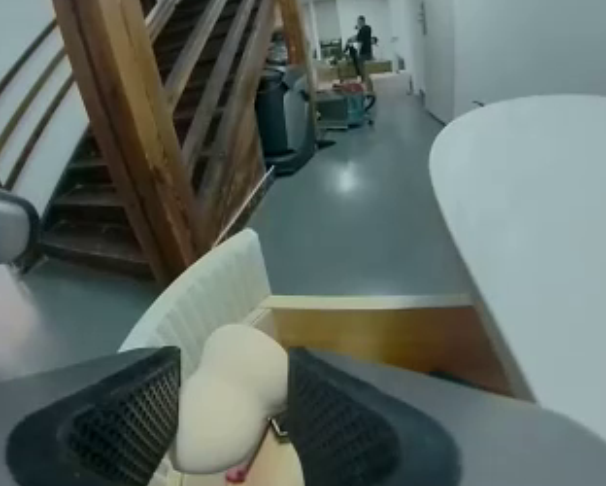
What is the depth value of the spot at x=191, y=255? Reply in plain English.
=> From the look of it, the spot at x=191, y=255 is 34.5 inches from the camera.
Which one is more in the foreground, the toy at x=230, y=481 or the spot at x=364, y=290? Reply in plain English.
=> Between the toy at x=230, y=481 and the spot at x=364, y=290, the one that comes first in depth is the toy at x=230, y=481.
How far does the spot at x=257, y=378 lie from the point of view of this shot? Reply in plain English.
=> Relative to the camera, the spot at x=257, y=378 sits at a depth of 4.3 inches.
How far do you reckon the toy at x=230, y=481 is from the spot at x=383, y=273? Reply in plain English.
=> Measured in 3D, the distance from the toy at x=230, y=481 to the spot at x=383, y=273 is 43.1 inches.
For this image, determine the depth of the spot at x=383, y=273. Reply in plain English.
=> In camera coordinates, the spot at x=383, y=273 has a depth of 49.3 inches.
